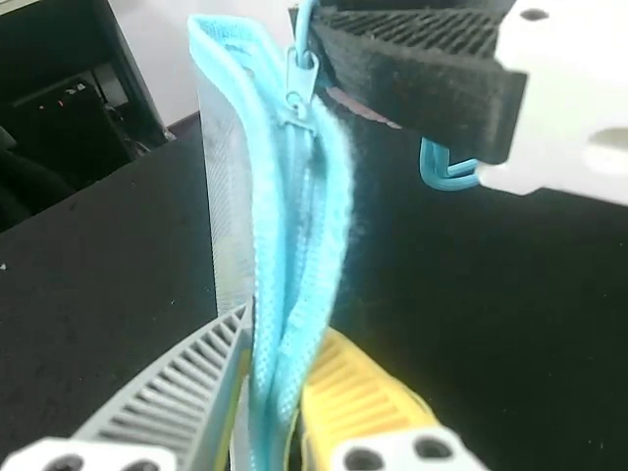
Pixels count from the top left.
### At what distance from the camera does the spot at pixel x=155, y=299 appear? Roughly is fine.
about 0.33 meters

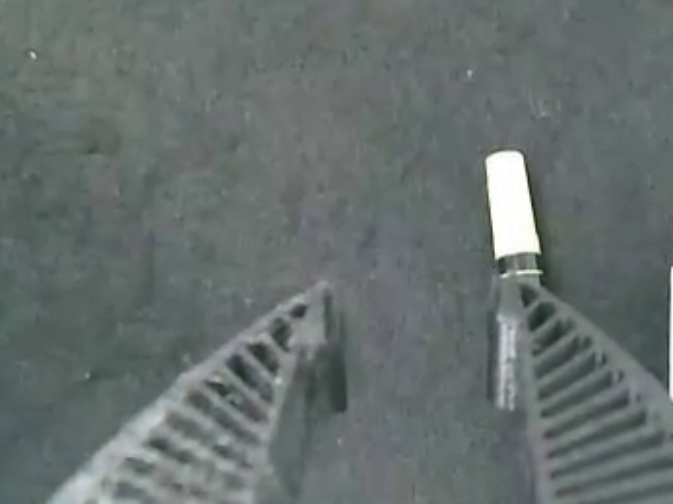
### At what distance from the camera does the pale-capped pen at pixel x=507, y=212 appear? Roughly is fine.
about 0.20 meters

